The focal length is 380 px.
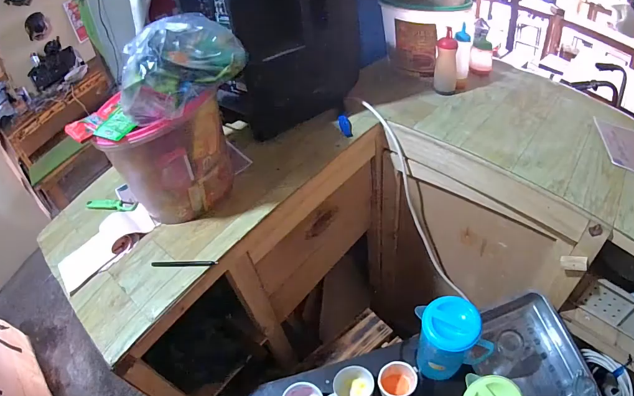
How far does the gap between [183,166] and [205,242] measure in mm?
147

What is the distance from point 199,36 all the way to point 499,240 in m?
0.798

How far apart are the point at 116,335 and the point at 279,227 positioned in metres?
0.378

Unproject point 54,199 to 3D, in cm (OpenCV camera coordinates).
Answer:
(-186.3, -7.9, 226.4)

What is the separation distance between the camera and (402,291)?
120.6cm

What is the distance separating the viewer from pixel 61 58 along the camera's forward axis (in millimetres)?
2591

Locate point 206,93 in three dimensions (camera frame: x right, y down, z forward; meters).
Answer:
(-0.185, -0.180, 0.609)

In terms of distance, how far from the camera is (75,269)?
675 mm

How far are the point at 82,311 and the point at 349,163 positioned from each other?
64.0 centimetres

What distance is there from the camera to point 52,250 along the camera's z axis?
73.6 cm

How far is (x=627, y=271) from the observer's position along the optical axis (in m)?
0.731

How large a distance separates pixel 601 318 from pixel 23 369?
7.388 ft

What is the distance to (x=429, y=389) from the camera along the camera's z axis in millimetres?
700

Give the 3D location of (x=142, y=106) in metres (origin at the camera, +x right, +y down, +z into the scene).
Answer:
(-0.273, -0.152, 0.547)

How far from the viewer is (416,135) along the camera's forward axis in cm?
85.6

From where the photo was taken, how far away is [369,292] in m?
1.279

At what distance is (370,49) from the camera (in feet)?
3.141
